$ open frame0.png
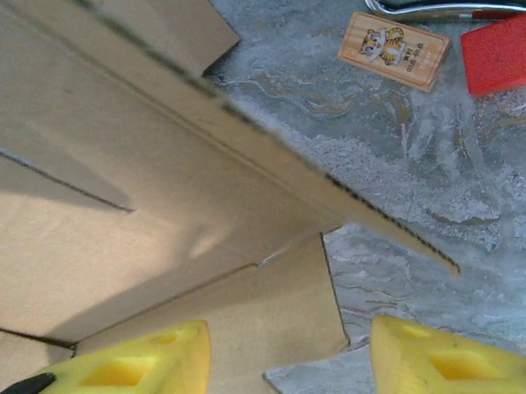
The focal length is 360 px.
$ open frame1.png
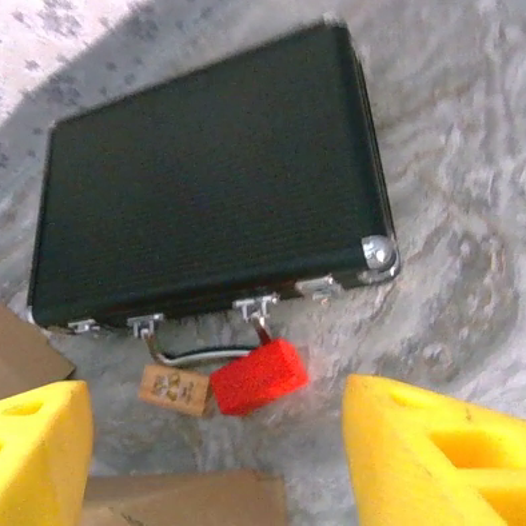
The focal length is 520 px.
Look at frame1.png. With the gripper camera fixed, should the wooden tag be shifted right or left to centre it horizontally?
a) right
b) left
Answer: a)
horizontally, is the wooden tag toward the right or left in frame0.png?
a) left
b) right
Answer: b)
